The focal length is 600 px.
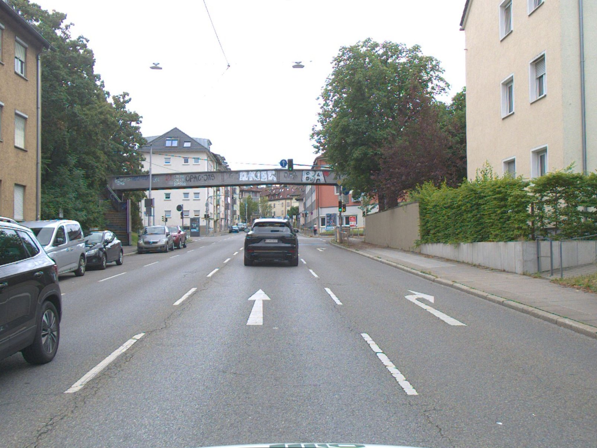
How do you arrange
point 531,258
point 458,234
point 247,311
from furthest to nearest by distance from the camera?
point 458,234
point 531,258
point 247,311

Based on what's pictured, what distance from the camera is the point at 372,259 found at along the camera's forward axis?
26161 millimetres

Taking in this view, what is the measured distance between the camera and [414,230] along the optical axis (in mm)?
28194

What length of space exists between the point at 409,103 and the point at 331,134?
8055 mm

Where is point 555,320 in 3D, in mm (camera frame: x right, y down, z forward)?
(4021, 1447, 9546)

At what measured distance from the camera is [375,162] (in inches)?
1471

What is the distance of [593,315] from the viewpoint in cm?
953

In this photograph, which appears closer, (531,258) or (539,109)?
(531,258)

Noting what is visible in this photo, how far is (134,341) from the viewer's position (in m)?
7.95

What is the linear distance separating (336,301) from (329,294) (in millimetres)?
1236

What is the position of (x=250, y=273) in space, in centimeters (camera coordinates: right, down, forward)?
(-149, 145, 1860)

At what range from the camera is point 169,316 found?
1011cm

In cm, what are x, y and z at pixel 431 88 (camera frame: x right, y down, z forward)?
(810, -788, 3687)

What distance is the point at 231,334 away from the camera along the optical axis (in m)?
8.40

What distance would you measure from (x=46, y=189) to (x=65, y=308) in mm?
27595

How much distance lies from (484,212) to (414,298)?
7582mm

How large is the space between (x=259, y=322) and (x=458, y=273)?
29.9 feet

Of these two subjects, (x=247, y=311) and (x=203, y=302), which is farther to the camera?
(x=203, y=302)

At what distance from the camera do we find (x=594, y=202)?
16.5m

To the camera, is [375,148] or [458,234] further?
[375,148]

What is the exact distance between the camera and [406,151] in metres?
32.5

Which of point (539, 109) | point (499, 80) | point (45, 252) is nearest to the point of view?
point (45, 252)

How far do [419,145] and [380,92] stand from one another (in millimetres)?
4244
